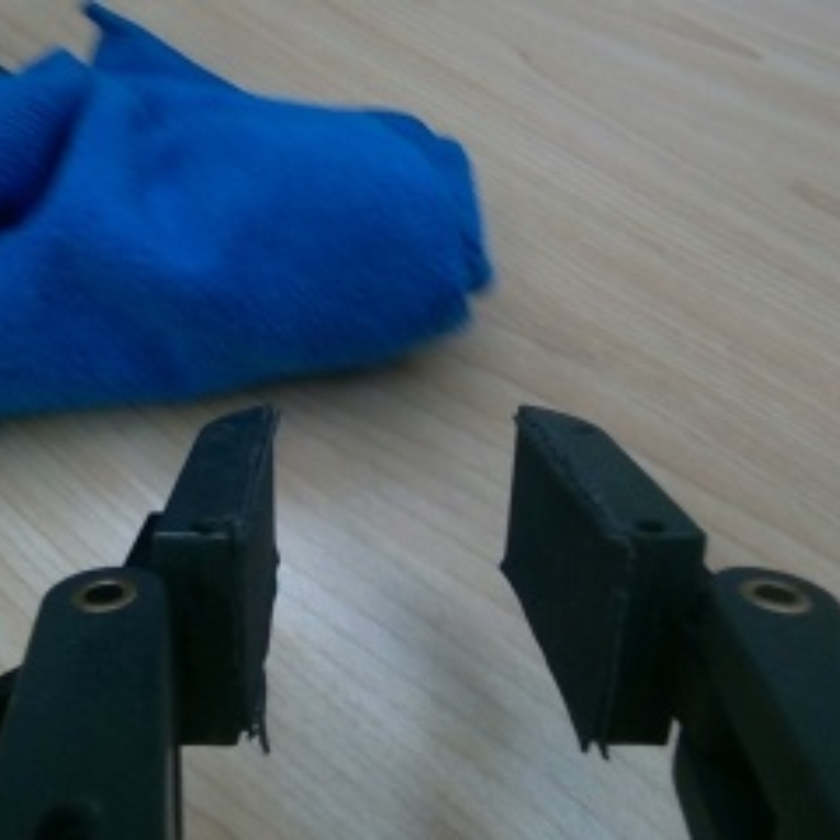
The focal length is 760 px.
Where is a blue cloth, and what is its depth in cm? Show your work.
Pixel: (71, 236)
Edges: (17, 75), (77, 409)
Apparent size = √((77 - 17)² + (409 - 75)²) = 339 px
Actual size ≈ 6.7 cm
Depth = focal length × actual size / apparent size = 760 × 6.7 / 339 = 15.0 cm
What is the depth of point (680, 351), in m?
0.171
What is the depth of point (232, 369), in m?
0.152
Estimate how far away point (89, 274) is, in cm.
14.1
